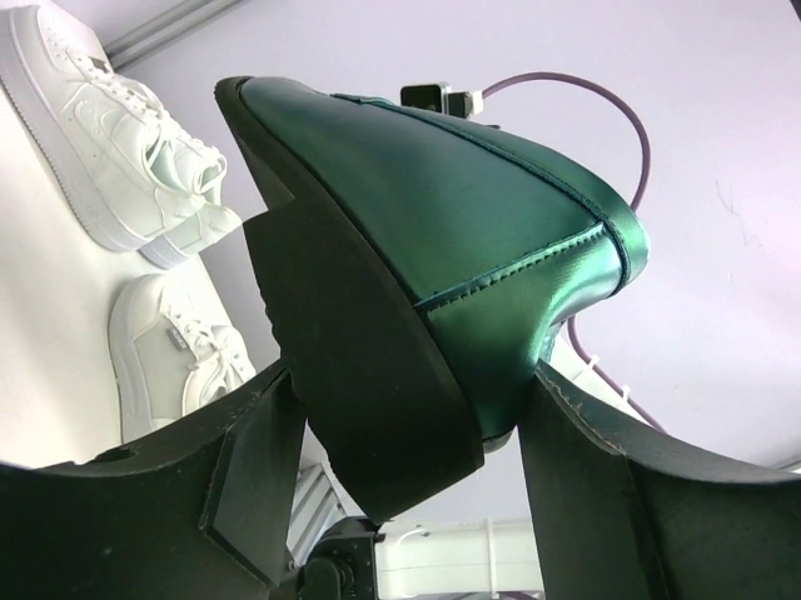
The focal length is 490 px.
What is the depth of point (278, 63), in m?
0.76
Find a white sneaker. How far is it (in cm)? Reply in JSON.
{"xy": [104, 131], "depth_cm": 49.0}
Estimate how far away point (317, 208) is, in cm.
11.6
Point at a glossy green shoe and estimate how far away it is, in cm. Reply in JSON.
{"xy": [423, 244], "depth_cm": 11.4}
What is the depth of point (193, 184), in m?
0.58
